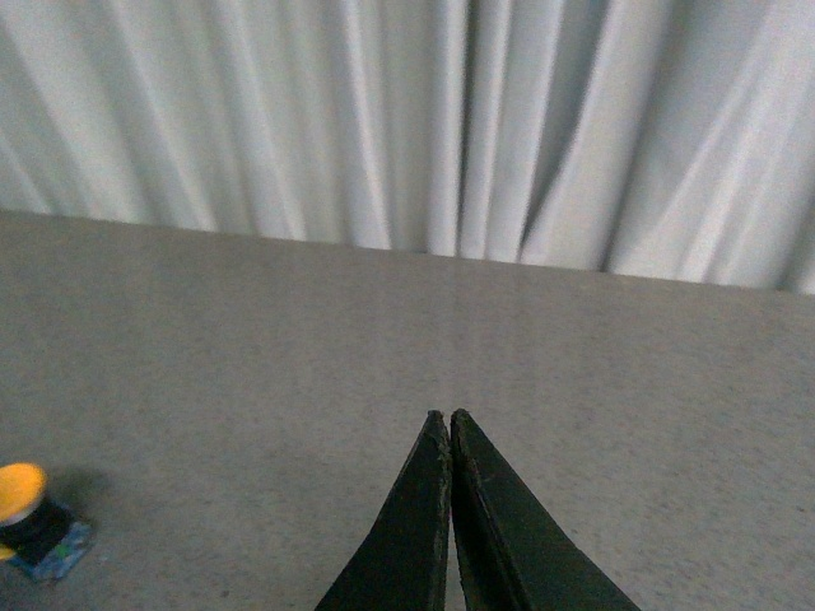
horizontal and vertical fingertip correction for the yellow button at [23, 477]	left 226 millimeters, down 154 millimeters
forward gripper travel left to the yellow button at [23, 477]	122 millimeters
